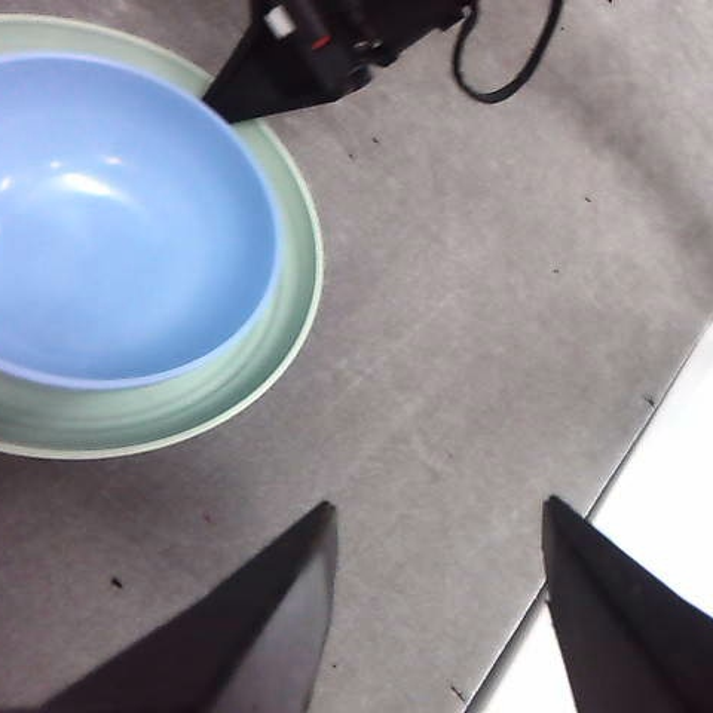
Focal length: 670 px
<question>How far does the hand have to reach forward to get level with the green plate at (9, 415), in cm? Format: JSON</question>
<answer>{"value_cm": 13.0}</answer>
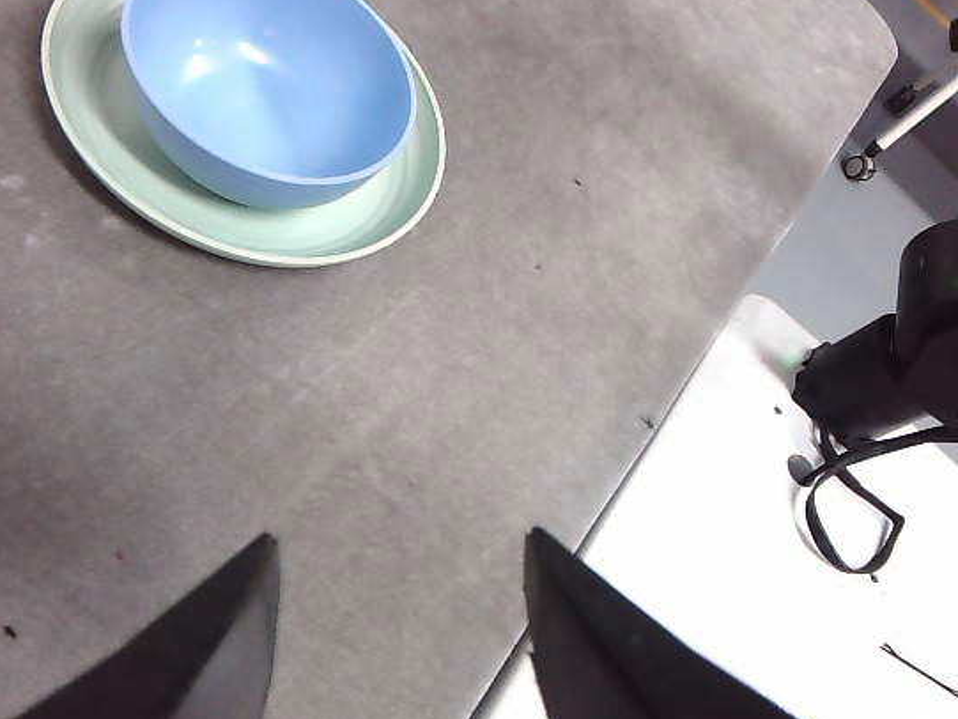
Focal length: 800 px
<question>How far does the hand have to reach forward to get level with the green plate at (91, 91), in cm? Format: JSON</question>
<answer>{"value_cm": 29.1}</answer>
